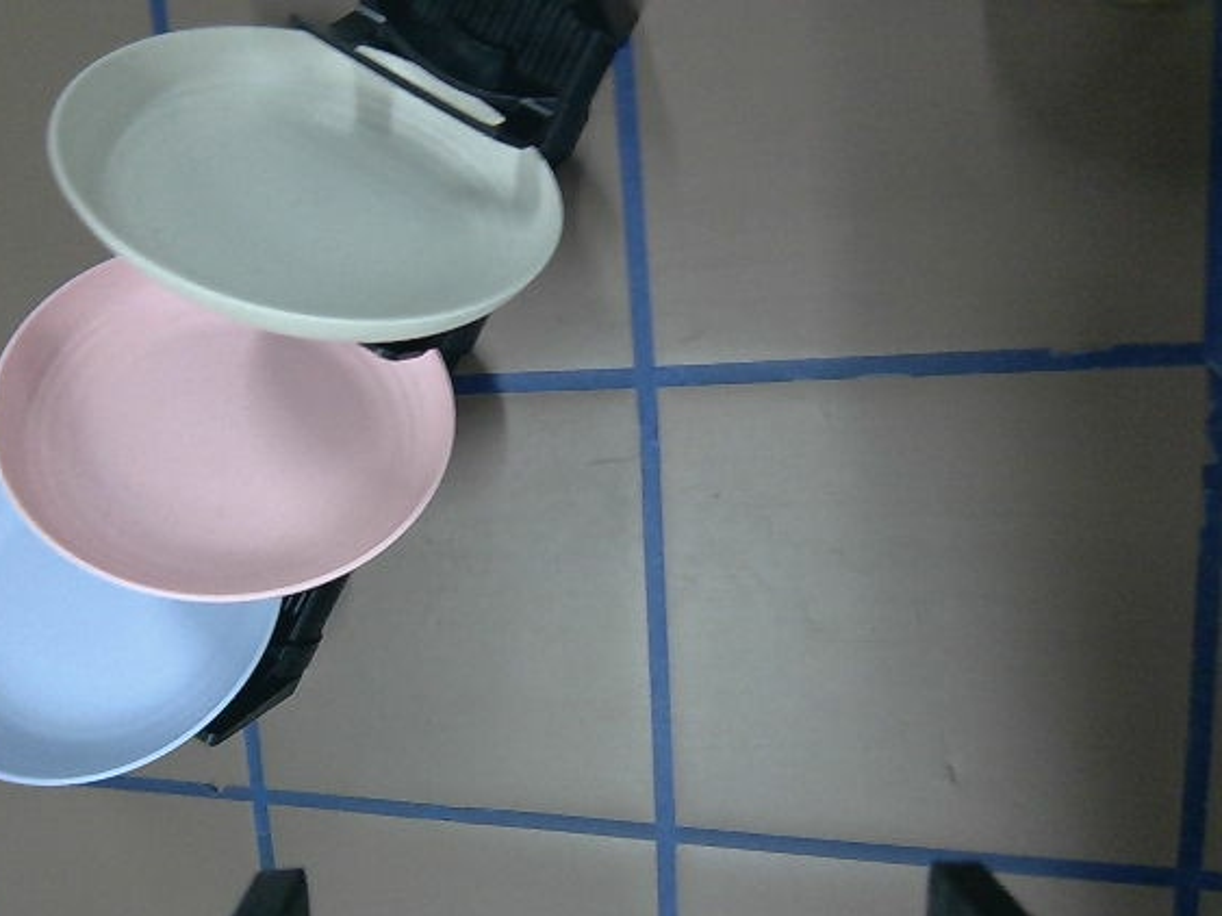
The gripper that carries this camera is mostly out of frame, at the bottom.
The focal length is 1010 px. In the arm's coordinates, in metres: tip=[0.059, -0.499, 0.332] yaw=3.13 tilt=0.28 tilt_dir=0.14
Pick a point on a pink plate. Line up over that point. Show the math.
Pink plate: at (211, 456)
Where the gripper would land: (760, 535)
Gap right in the picture ≈ -0.241 m
Gap up in the picture ≈ 0.044 m
Picture right, in the arm's axes = (cos(yaw), sin(yaw)) = (cos(3.13), sin(3.13)) = (-1.000, 0.012)
Picture up, in the arm's axes = (-sin(yaw), cos(yaw)) = (-0.012, -1.000)
Move = gap right × picture right + gap up × picture up = -0.241 × (-1.000, 0.012) + 0.044 × (-0.012, -1.000) = (0.240, -0.047) m
New position = tip + move = (0.059, -0.499) + (0.240, -0.047) = (0.299, -0.546) m
Length of the move = √(0.240² + (-0.047)²) = 0.245 m
Already lined up (within 0.02 m)? 0.245 ≥ 0.02, so no
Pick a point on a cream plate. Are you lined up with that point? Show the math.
Cream plate: at (300, 183)
Where the gripper would land: (760, 535)
Gap right in the picture ≈ -0.183 m
Gap up in the picture ≈ 0.159 m
Picture right, in the arm's axes = (cos(yaw), sin(yaw)) = (cos(3.13), sin(3.13)) = (-1.000, 0.012)
Picture up, in the arm's axes = (-sin(yaw), cos(yaw)) = (-0.012, -1.000)
Move = gap right × picture right + gap up × picture up = -0.183 × (-1.000, 0.012) + 0.159 × (-0.012, -1.000) = (0.181, -0.161) m
New position = tip + move = (0.059, -0.499) + (0.181, -0.161) = (0.240, -0.660) m
Length of the move = √(0.181² + (-0.161)²) = 0.242 m
Lined up (within 0.02 m)? 0.242 ≥ 0.02, so no
